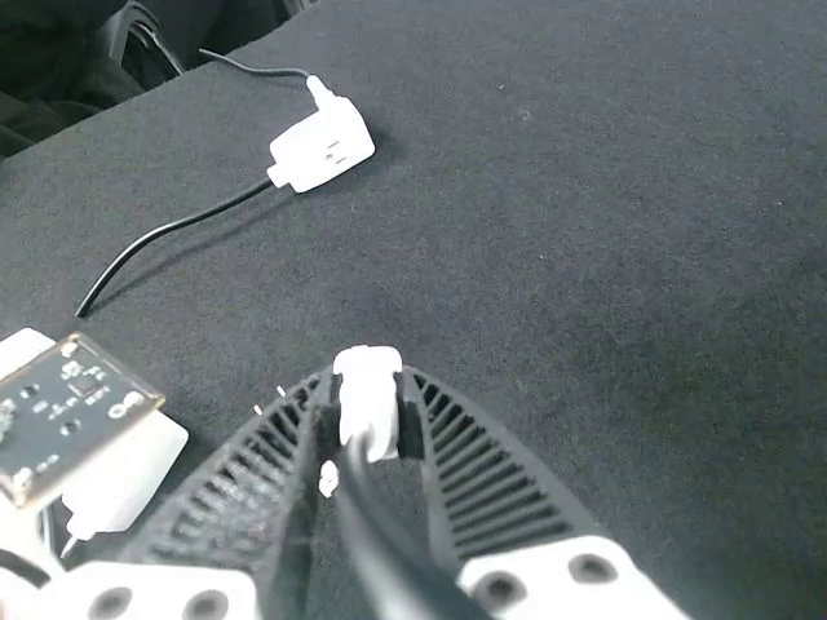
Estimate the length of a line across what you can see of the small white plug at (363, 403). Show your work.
Physical size ≈ 1.2 cm
Opposite edges: (340, 403), (397, 403)
Size in the image = 397 - 340 = 57 px
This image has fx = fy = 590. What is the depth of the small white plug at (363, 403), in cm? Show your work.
Depth = focal length * physical size / size in the image = 590 * 1.2 / 57 = 12.4 cm
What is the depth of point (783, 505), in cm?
18.6
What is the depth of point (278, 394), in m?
0.258
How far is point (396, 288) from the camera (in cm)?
26.6
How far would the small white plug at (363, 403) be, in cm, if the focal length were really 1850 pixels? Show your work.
Depth = focal length * physical size / size in the image = 1850 * 1.2 / 57 = 38.9 cm
